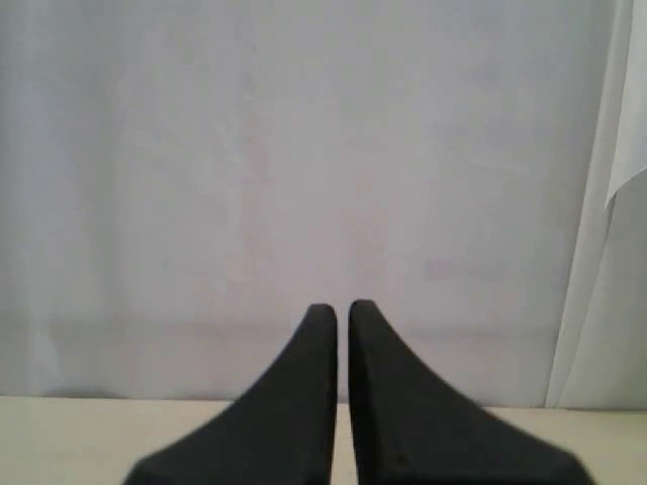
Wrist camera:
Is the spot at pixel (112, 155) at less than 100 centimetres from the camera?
yep

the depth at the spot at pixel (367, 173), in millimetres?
Depth: 683 millimetres.

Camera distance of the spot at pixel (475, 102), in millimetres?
669 millimetres or so.

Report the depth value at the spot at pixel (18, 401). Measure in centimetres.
I'd estimate 70.6 centimetres.

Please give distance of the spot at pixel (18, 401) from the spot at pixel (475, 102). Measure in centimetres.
I'd say 75.5 centimetres.

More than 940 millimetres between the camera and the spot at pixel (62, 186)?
nope

